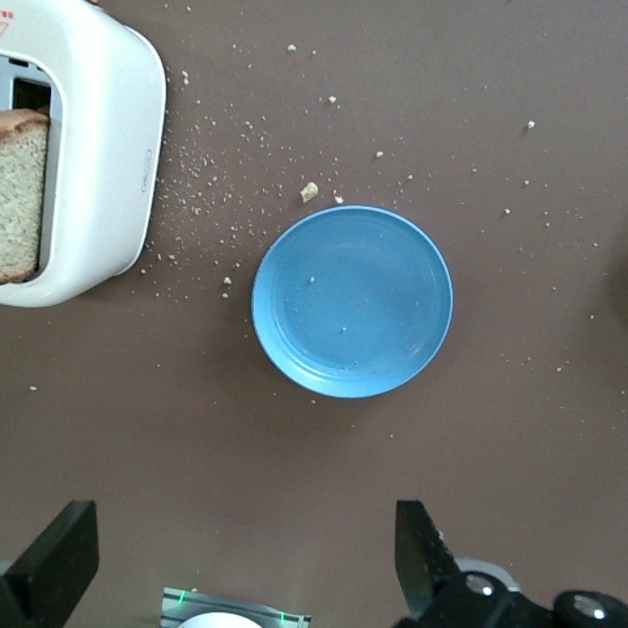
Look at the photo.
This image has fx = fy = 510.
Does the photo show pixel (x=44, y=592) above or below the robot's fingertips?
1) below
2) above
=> 1) below
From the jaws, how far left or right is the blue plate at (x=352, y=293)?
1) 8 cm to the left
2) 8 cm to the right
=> 2) 8 cm to the right
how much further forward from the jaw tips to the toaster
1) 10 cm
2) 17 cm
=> 2) 17 cm
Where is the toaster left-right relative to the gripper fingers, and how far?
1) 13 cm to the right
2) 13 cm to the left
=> 2) 13 cm to the left
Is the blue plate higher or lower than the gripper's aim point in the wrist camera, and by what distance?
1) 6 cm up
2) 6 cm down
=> 1) 6 cm up
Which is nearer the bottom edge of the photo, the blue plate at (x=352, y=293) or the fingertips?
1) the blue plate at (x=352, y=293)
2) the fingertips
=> 2) the fingertips
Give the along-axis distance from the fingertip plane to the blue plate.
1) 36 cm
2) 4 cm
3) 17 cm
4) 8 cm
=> 1) 36 cm
